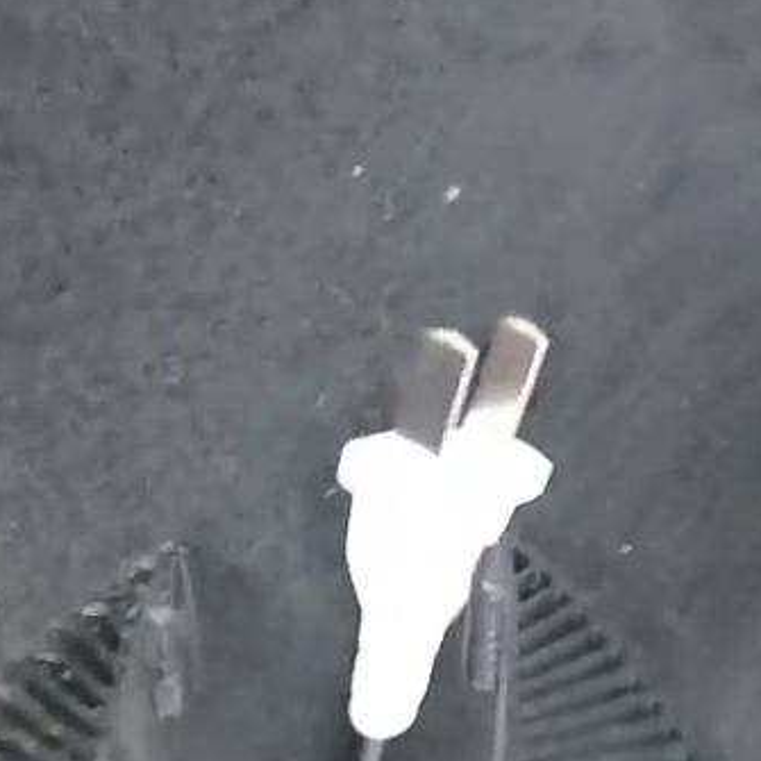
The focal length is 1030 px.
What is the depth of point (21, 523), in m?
0.117
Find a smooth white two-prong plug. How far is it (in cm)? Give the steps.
Location: (437, 482)
Edges: (340, 469), (482, 549)
Size in pixels = √((482 − 340)² + (549 − 469)²) = 163 px
Actual size ≈ 1.8 cm
Distance = focal length × actual size ÷ size in pixels = 1030 × 1.8 ÷ 163 = 11.4 cm
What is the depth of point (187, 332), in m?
0.111
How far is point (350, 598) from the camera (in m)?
0.124
